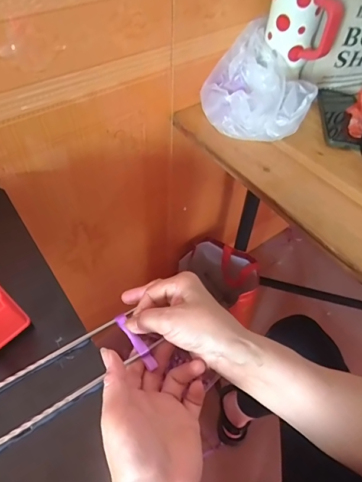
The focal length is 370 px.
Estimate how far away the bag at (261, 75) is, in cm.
65.3
